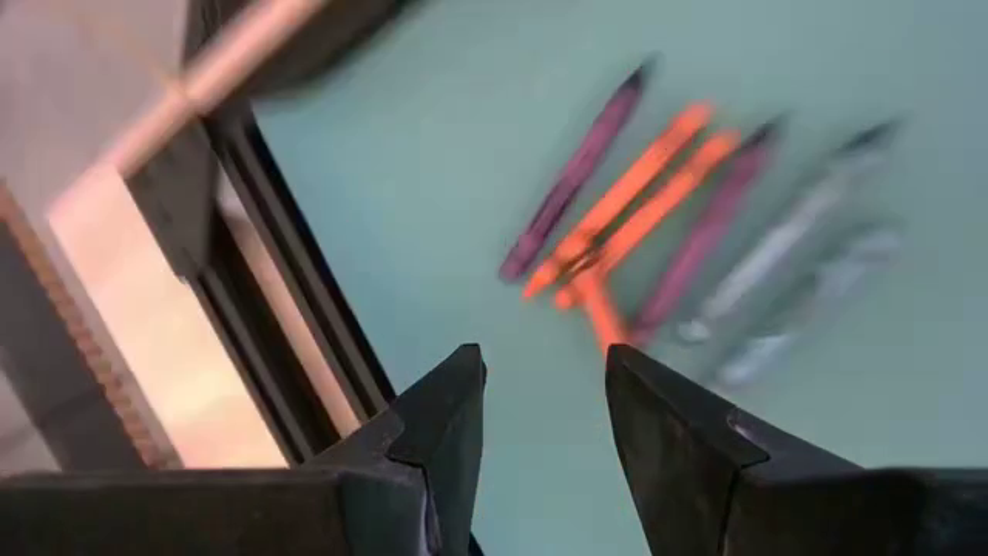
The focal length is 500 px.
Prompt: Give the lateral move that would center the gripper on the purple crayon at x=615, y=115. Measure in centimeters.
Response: Right: 2.7 cm.

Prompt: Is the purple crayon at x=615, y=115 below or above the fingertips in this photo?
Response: Above.

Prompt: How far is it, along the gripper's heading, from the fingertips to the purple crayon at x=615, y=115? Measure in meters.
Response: About 0.070 m.

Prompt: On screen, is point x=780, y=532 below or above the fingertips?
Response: Below.

